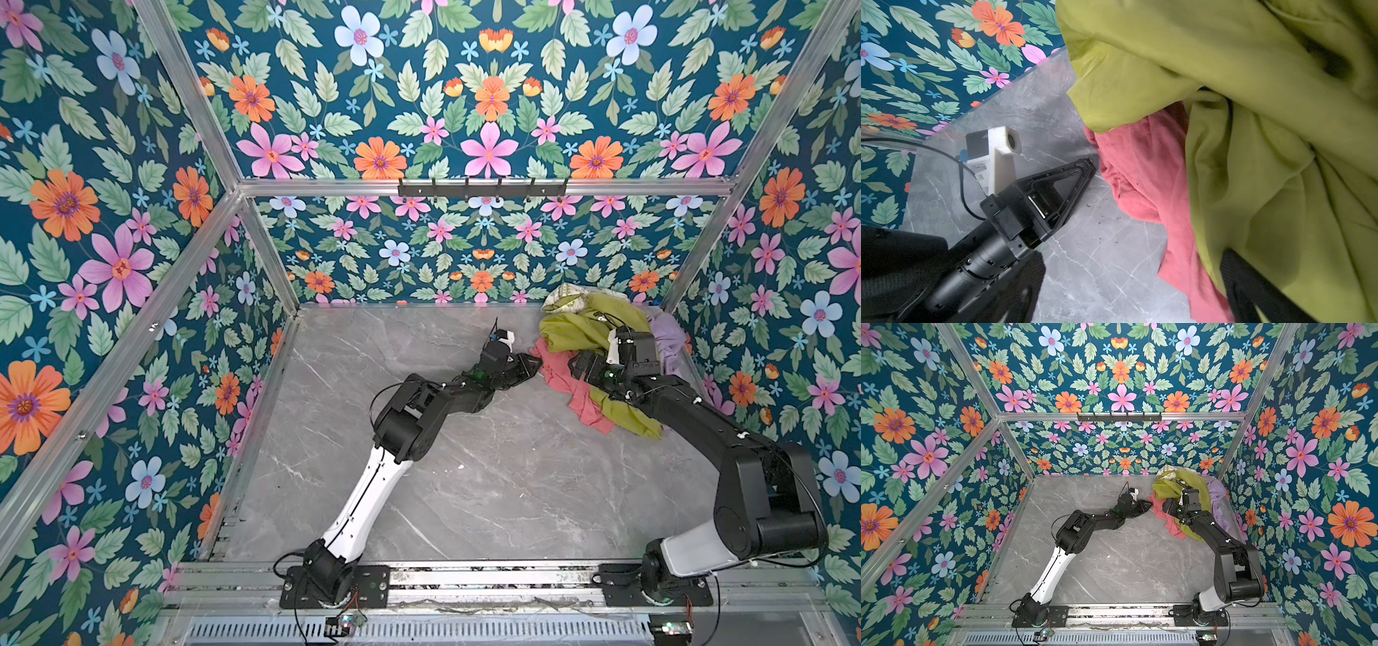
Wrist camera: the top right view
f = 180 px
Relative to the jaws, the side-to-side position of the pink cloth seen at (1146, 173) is 17 millimeters right.
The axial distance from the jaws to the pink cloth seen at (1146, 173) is 87 millimeters.
